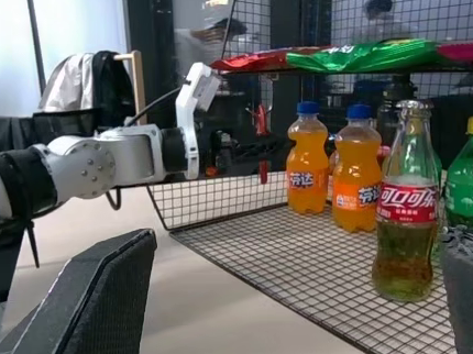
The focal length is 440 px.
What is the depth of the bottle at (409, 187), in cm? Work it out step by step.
Real size ≈ 17.5 cm
Edge pixels: (400, 300), (417, 101)
Apparent size = √((417 - 400)² + (300 - 101)²) = 200 px
Depth = focal length × real size / apparent size = 440 × 17.5 / 200 = 38.5 cm
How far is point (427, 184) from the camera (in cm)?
36.4
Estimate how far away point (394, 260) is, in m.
0.385
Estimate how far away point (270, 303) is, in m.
0.396
